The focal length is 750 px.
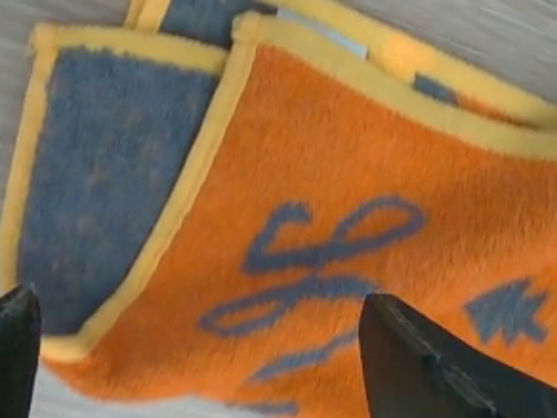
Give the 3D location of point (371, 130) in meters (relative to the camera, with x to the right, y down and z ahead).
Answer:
(0.028, -0.024, 0.237)

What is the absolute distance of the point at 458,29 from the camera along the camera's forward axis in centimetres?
24.2

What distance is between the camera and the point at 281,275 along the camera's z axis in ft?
0.793

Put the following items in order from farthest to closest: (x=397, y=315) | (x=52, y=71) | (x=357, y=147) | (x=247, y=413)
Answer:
1. (x=247, y=413)
2. (x=357, y=147)
3. (x=52, y=71)
4. (x=397, y=315)

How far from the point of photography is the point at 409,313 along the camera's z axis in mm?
131

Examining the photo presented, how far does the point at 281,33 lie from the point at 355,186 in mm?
54

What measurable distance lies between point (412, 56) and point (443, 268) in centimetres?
6.8

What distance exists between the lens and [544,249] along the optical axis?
0.249 m

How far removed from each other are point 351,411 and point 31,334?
0.142 metres

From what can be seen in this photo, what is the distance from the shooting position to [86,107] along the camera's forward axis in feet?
0.715

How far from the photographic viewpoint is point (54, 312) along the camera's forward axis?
229 mm

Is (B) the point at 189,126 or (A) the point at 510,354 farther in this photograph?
(A) the point at 510,354

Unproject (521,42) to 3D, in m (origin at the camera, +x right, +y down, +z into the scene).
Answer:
(0.078, -0.053, 0.247)

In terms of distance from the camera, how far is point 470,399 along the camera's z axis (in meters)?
0.092

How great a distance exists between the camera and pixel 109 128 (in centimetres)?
22.1

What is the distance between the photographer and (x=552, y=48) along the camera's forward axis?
0.250 m

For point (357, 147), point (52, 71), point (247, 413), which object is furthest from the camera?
point (247, 413)

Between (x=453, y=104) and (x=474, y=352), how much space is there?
14.4 cm

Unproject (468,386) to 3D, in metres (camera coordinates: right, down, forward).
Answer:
(0.024, 0.022, 0.096)

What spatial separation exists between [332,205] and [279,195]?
0.059 ft

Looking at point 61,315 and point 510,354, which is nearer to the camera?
point 61,315

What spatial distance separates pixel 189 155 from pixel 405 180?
0.230ft
